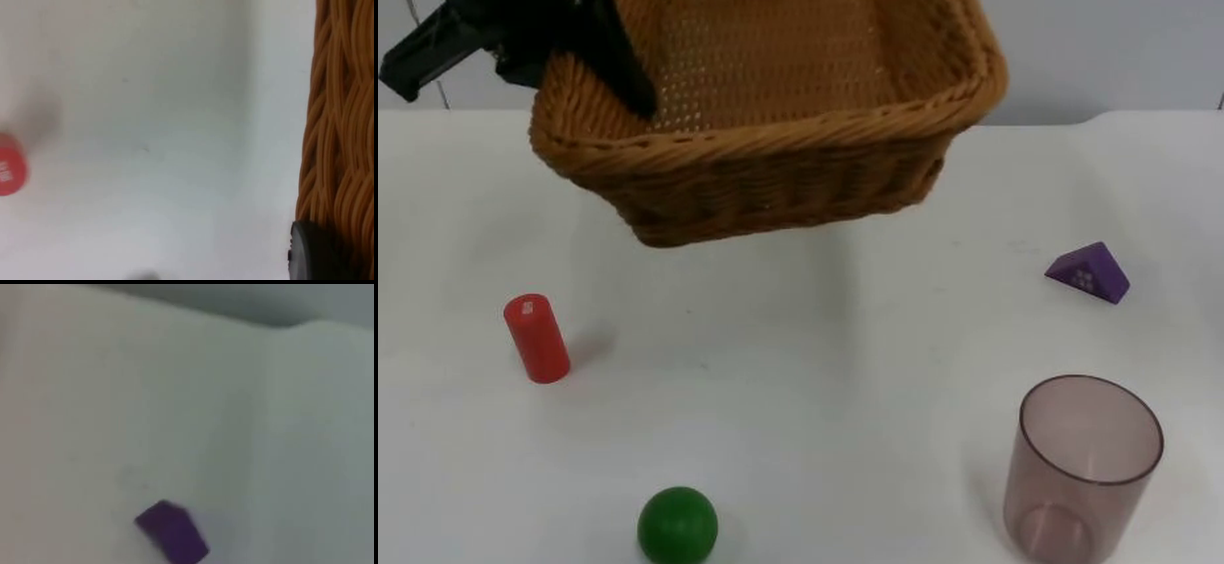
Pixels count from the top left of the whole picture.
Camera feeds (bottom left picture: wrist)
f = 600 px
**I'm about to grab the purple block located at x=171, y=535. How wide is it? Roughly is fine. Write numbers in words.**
Three centimetres.

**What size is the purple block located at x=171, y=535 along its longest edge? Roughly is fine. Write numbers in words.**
Six centimetres.

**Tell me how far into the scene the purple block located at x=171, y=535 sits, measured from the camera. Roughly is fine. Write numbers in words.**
Forty-four centimetres.

